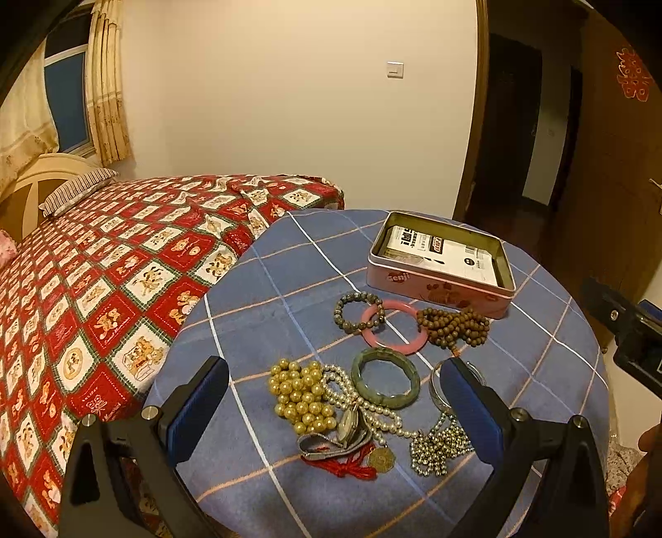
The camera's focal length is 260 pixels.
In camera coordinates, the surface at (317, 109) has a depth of 122.9 cm.
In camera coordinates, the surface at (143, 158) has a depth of 152.8 cm.
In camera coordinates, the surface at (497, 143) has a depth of 206.5 cm.
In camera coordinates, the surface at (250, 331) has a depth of 26.3 cm.
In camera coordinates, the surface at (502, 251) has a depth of 32.8 cm.
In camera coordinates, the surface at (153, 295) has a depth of 30.4 cm.
